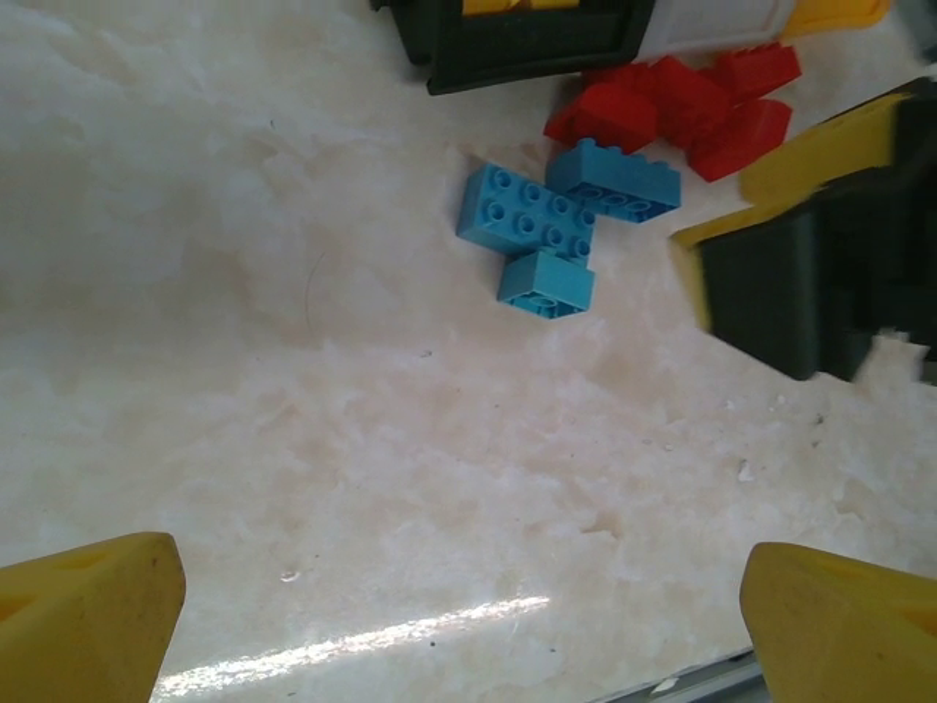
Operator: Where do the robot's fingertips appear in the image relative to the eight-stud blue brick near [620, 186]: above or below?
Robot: below
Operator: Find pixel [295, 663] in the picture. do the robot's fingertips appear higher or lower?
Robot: higher
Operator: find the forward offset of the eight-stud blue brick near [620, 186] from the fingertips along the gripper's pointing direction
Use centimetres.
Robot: 21.7 centimetres
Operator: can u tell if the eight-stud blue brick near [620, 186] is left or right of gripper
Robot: right
